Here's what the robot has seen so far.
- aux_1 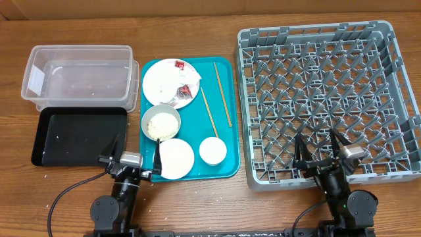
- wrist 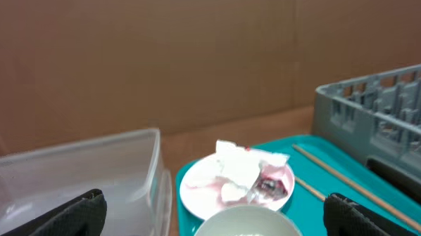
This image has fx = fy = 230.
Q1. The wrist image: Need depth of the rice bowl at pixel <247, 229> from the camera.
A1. Around 11 inches

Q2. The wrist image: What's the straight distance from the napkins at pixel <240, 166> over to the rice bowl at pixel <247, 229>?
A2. Around 3 inches

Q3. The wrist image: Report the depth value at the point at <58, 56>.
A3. Around 21 inches

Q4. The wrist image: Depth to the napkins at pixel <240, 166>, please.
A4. Around 12 inches

